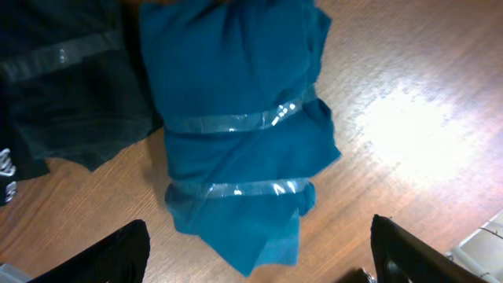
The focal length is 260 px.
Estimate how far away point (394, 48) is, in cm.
23.1
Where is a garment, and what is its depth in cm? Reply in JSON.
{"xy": [233, 53], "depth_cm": 15.1}
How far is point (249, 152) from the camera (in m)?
0.187
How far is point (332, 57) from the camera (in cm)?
23.1
